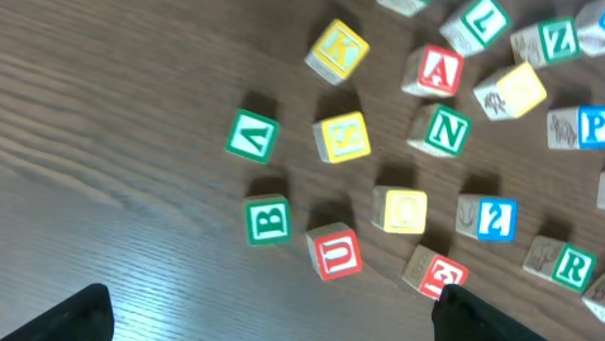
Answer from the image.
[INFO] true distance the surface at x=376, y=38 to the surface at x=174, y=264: 22.9 centimetres
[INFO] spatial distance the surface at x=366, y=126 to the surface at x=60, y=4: 24.1 centimetres
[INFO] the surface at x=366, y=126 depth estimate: 32.1 centimetres
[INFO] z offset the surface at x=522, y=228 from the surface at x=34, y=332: 28.3 centimetres
